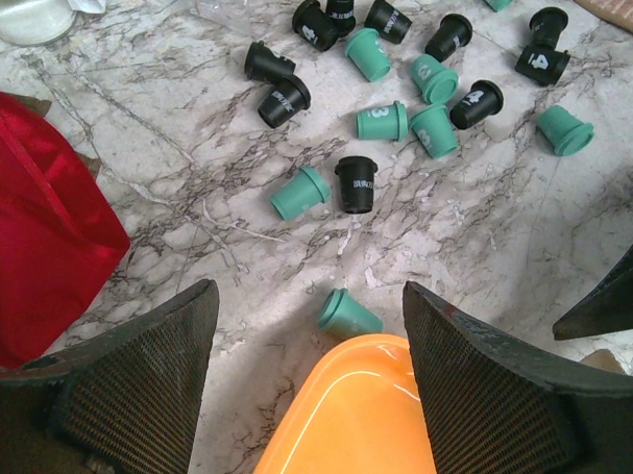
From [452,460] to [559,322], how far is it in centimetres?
22.9

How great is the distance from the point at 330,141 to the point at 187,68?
157 mm

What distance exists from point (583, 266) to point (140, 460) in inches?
15.04

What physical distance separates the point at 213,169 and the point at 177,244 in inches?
2.91

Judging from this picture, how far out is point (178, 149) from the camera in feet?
1.179

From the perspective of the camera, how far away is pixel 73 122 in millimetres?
360

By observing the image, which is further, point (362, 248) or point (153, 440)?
point (362, 248)

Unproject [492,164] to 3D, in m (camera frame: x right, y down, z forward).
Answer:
(0.166, -0.069, 0.384)

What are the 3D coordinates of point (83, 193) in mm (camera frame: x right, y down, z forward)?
(-190, -36, 330)

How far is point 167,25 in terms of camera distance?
41.0cm

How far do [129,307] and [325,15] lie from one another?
1.061ft

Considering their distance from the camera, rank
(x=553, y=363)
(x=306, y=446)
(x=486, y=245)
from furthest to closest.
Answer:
(x=486, y=245)
(x=306, y=446)
(x=553, y=363)

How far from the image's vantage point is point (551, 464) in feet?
0.200

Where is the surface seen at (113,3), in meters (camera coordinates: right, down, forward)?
(-0.208, -0.239, 0.414)

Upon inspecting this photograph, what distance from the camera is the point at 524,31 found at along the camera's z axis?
45.4 cm

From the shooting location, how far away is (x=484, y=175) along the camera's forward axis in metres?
0.379

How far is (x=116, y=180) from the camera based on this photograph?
0.343m

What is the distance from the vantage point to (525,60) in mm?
413

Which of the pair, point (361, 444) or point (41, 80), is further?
point (41, 80)

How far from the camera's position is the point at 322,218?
0.348 meters

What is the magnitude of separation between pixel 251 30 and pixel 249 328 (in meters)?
0.301

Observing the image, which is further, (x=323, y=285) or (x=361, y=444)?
(x=323, y=285)

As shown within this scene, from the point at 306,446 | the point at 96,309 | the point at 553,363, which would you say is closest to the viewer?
the point at 553,363
